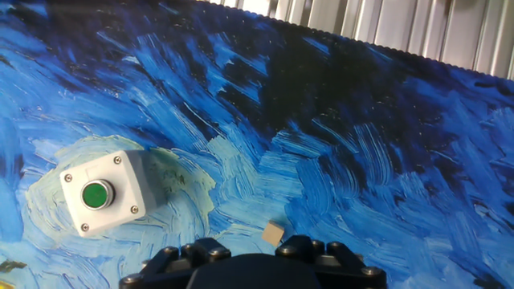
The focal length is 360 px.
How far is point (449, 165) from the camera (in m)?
0.403
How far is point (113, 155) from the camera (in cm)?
35.2
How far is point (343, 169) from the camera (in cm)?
40.7
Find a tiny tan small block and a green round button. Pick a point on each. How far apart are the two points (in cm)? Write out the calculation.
Tiny tan small block: pixel (274, 231), depth ≈ 39.4 cm
Green round button: pixel (95, 195), depth ≈ 34.1 cm
Offset in the image plane ≈ 17.6 cm
Depth offset = 39.4 - 34.1 = 5.3 cm
Straight-line distance = √(offset in the image plane² + depth offset²) = √(17.6² + 5.3²) = 18.4 cm
